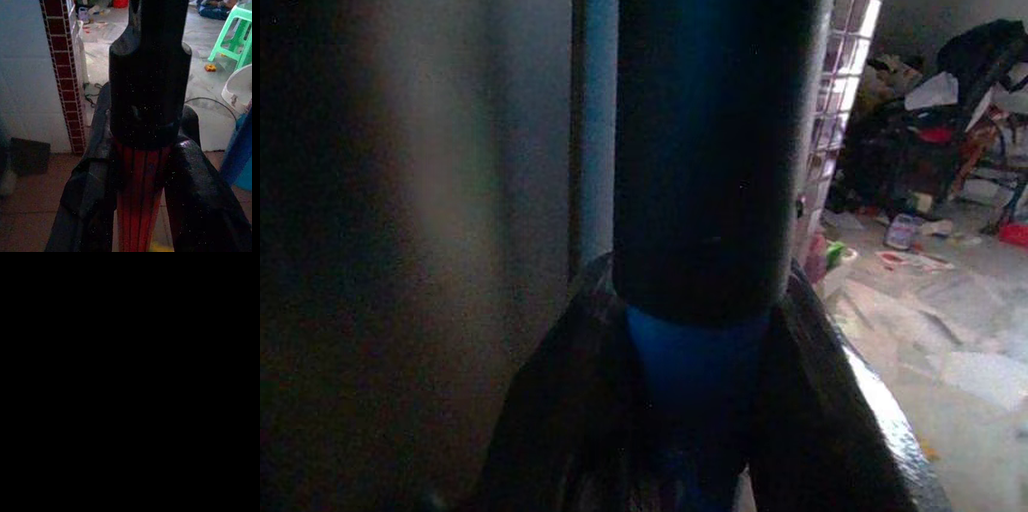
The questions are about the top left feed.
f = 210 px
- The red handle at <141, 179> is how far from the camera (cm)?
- approximately 7.7 centimeters
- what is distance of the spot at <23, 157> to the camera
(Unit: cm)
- approximately 92.5 centimeters
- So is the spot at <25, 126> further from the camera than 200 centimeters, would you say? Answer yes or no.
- no
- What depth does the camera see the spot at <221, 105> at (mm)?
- approximately 1348 millimeters
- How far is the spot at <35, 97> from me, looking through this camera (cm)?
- approximately 79.2 centimeters
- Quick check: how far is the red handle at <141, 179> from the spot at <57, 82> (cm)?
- approximately 72.5 centimeters
